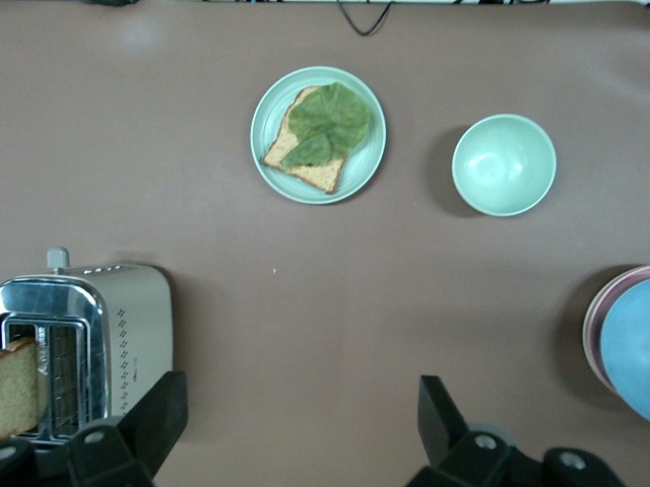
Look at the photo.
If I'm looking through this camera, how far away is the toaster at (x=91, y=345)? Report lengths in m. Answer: 0.455 m
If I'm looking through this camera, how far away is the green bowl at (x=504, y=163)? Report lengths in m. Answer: 0.560 m
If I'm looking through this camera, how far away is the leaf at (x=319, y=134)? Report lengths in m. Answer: 0.563 m
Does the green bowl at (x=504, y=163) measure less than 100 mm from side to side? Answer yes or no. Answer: No
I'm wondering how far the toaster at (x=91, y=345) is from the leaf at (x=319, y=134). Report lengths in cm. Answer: 39.7 cm
